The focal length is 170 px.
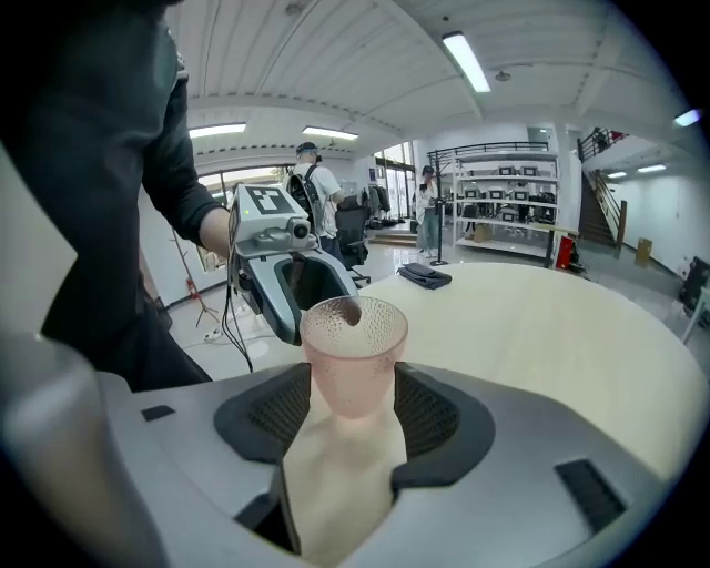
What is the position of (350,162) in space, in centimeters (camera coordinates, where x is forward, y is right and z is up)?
(466.5, -9.0, 373.4)

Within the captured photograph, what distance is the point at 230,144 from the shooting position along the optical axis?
2.52 metres

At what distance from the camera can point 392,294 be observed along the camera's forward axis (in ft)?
1.39

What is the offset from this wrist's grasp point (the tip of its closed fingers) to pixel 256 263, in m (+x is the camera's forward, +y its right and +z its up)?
(0.040, -0.084, 0.069)

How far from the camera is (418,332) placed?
284 millimetres

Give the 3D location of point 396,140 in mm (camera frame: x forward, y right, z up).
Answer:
(3603, 1156, 3714)

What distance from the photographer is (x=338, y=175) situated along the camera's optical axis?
184.13 inches

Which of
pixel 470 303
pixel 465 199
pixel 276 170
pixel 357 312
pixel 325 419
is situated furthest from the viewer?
pixel 276 170

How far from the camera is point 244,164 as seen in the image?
10.349 feet

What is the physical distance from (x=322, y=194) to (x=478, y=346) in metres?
1.40

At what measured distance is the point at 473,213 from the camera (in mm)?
2855

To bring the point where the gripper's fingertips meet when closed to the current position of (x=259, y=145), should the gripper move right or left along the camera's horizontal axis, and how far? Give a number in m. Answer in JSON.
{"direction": "left", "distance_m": 2.224}

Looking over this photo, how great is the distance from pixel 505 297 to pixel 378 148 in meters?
5.22

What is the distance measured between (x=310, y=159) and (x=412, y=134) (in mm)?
3707

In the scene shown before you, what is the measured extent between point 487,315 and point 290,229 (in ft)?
1.24

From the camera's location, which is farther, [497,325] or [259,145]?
[259,145]

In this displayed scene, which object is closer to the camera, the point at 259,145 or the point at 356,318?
the point at 356,318

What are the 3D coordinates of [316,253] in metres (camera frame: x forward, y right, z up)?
(0.199, -0.044, 0.033)

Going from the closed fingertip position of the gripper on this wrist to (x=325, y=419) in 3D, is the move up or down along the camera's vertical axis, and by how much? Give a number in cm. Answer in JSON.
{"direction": "down", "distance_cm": 11.5}

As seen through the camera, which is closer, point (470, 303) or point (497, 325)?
point (497, 325)

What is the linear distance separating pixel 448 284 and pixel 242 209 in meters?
0.46

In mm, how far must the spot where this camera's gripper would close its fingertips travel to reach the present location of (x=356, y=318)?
32

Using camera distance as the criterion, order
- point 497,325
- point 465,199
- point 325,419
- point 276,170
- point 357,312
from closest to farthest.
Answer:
point 357,312, point 325,419, point 497,325, point 465,199, point 276,170

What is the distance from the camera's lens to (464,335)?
252 mm

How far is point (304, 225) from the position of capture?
0.599 ft

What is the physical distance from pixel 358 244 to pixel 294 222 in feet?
5.66

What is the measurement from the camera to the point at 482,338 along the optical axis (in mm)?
235
